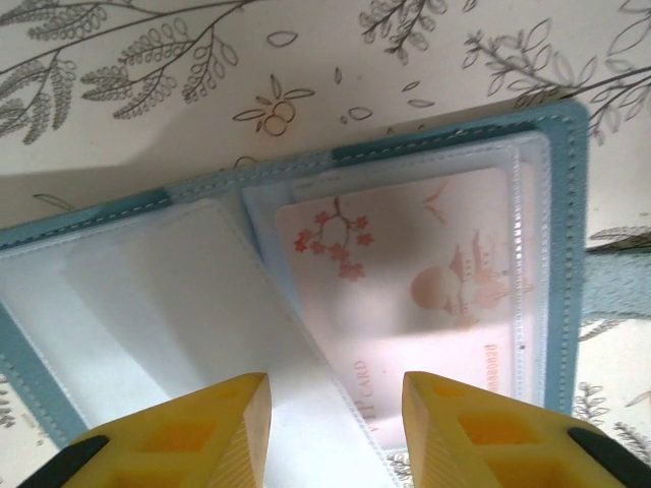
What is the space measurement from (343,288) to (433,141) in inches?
1.67

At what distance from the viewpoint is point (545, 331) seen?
11.4 cm

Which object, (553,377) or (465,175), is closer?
(465,175)

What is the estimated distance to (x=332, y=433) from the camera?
125 millimetres

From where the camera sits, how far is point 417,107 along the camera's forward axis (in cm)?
9.2

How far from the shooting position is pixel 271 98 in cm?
9.2

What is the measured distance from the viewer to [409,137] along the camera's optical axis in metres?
0.09

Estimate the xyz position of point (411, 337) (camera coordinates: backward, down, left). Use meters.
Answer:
(-0.108, 0.025, -0.023)

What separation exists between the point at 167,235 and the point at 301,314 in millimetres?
41

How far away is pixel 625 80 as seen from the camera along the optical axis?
0.09m

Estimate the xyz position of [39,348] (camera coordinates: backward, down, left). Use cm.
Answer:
(-12.2, 3.2, 9.0)

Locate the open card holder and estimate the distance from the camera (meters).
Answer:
(565, 254), 0.106 meters

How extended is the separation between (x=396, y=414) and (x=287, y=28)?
109 millimetres

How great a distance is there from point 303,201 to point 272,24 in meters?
0.04

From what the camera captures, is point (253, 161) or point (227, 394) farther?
point (253, 161)

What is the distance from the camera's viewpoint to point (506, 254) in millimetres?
102

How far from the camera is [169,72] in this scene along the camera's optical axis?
0.297 ft
